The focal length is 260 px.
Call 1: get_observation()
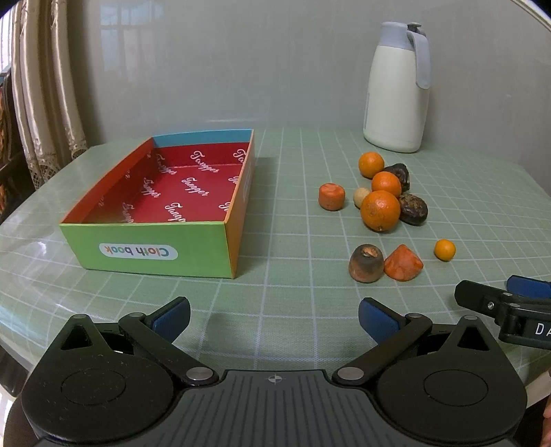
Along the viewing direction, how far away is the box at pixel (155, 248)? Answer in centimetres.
18.3

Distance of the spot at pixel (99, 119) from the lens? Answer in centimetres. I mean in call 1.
56.5

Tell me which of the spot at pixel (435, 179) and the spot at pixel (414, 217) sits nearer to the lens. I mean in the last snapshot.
spot at pixel (414, 217)

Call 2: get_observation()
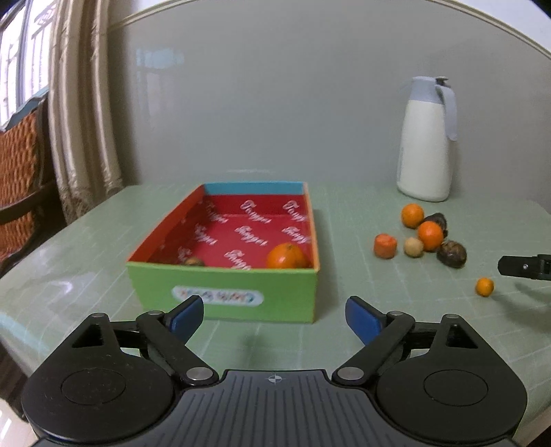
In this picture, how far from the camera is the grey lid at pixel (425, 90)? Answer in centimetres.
38.6

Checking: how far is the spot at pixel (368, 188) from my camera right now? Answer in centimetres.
54.9

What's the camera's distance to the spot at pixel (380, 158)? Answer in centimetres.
57.3

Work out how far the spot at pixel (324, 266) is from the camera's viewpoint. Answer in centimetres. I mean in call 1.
22.1

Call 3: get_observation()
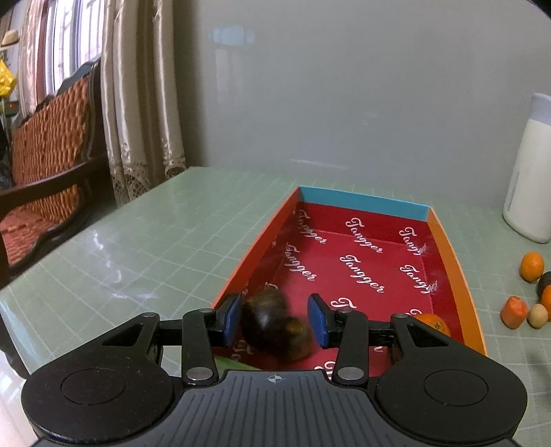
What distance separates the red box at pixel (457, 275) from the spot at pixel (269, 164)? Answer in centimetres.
49.0

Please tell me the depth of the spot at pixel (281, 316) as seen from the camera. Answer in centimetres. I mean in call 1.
18.0

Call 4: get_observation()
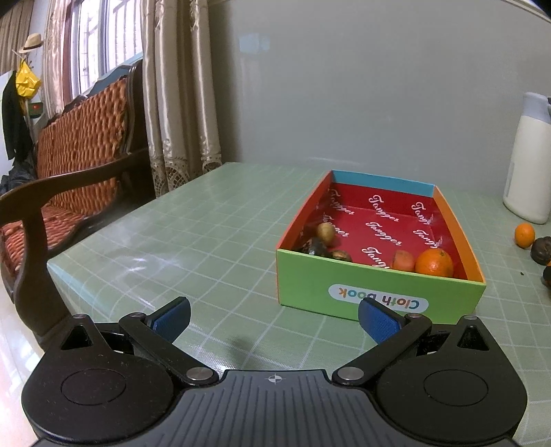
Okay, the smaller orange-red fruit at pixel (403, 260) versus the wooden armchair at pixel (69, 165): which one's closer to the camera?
smaller orange-red fruit

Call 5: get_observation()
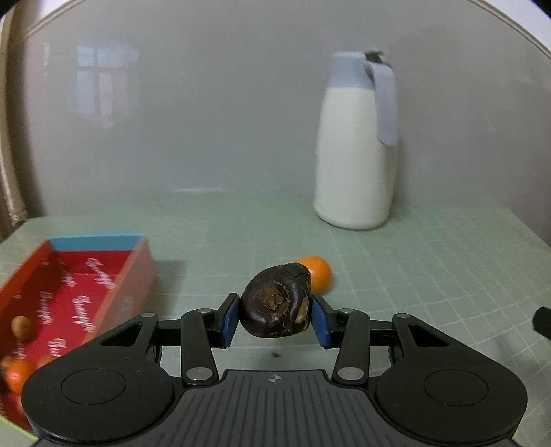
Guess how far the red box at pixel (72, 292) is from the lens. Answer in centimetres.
24.4

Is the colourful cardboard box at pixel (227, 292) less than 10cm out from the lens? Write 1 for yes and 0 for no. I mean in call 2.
0

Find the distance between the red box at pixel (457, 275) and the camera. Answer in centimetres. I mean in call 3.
16.7

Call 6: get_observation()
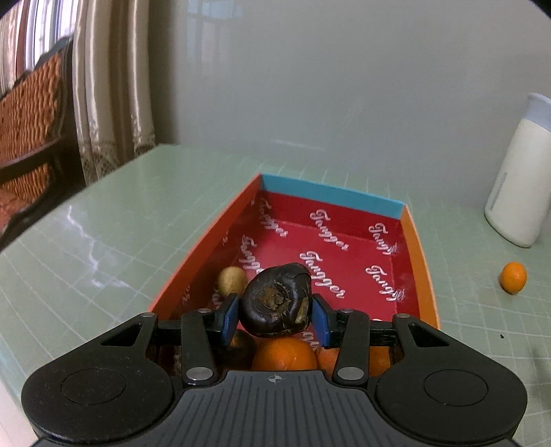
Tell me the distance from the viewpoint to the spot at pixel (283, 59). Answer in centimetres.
40.8

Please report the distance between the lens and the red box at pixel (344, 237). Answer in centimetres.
28.8

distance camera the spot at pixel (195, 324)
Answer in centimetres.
8.9

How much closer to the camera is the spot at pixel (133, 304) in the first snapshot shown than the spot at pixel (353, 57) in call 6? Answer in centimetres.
18.5

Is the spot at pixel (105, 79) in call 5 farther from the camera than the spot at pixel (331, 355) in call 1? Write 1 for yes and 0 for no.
1

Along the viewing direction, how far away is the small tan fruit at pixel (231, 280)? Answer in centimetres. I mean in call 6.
19.6

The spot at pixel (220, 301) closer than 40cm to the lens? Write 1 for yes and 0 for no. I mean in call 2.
1

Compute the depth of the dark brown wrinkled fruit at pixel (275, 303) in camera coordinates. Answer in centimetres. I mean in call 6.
12.8

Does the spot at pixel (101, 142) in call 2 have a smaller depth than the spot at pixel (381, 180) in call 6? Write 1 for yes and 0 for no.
0

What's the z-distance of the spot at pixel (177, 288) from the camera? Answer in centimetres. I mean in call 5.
27.2

